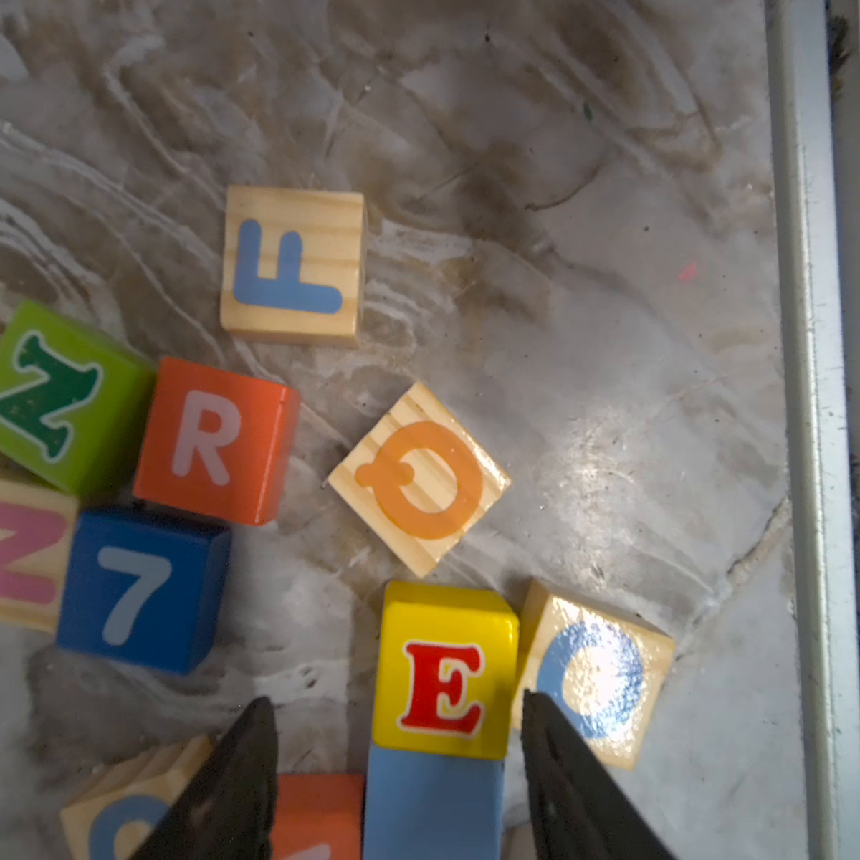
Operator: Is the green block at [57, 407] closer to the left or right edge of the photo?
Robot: left
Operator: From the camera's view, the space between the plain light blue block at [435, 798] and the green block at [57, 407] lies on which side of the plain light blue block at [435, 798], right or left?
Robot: left
